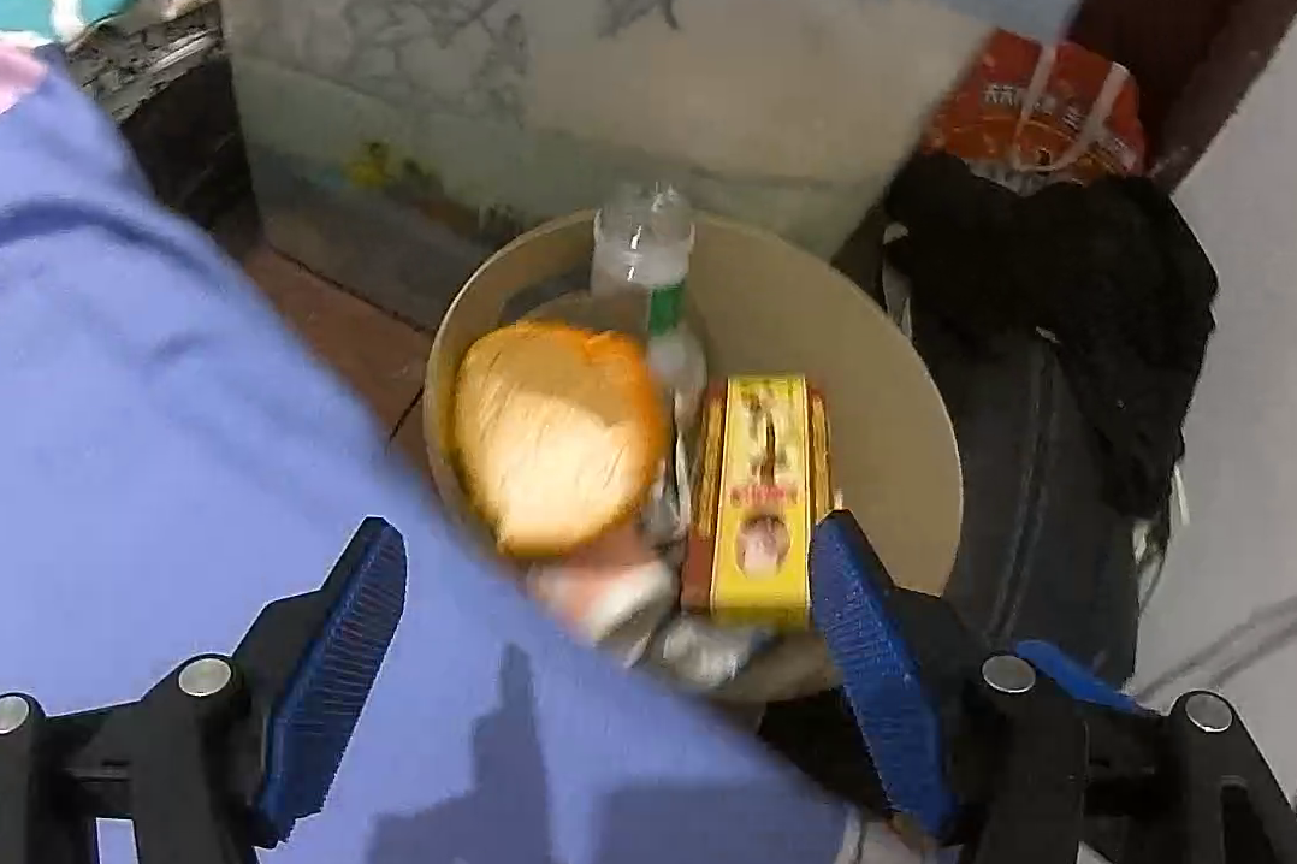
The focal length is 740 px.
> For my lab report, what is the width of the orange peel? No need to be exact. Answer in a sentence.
The true width of the orange peel is 8 cm.
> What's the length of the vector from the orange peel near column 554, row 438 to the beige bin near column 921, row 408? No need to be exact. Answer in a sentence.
The segment joining the orange peel and the beige bin has a length of 17 cm.
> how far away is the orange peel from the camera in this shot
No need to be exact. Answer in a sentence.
The photo places the orange peel at a depth of 25 cm.
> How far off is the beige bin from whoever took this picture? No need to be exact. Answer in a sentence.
The estimated depth of the beige bin from the camera is 31 cm.
